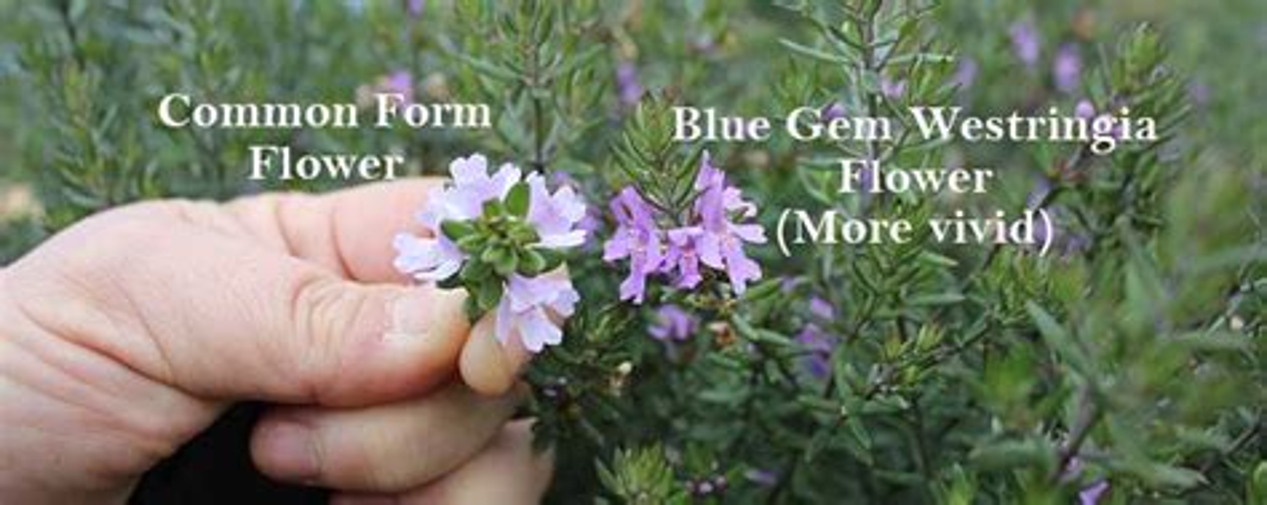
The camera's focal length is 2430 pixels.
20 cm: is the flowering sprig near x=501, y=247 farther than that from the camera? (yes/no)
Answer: yes
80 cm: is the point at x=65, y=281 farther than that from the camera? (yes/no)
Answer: no
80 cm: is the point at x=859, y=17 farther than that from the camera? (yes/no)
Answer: no
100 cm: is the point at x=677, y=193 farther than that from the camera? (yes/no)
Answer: no
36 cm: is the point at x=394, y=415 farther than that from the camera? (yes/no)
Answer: yes
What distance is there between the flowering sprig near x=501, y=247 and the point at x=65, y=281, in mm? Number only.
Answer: 104
